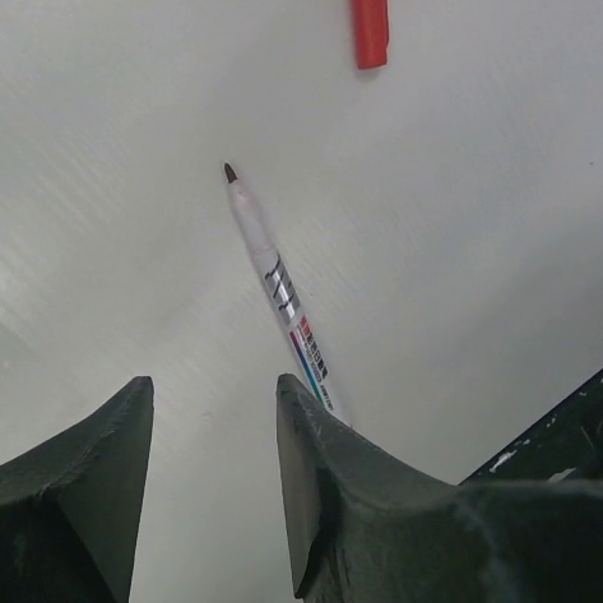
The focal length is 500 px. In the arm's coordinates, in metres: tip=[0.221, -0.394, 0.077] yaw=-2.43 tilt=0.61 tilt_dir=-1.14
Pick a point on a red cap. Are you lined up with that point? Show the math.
Red cap: pixel (370, 10)
Where the gripper would land if lowered vertically: (193, 327)
Gap right in the image ≈ 0.064 m
Gap up in the image ≈ 0.118 m
Image right, in the arm's axes = (cos(yaw), sin(yaw)) = (cos(-2.43), sin(-2.43)) = (-0.757, -0.653)
Image up, in the arm's axes = (-sin(yaw), cos(yaw)) = (0.653, -0.757)
Move = gap right · image right + gap up · image up = 0.064 · (-0.757, -0.653) + 0.118 · (0.653, -0.757) = (0.029, -0.131) m
Goal = tip + move = (0.221, -0.394) + (0.029, -0.131) = (0.250, -0.525) m
Distance to move = √(0.029² + (-0.131)²) = 0.134 m
Lined up (within 0.02 m)? 0.134 ≥ 0.02, so no
